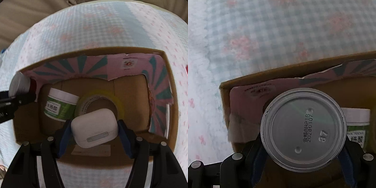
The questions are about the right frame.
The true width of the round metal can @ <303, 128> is 5.2 centimetres.
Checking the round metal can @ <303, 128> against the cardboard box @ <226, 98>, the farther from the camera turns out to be the cardboard box.
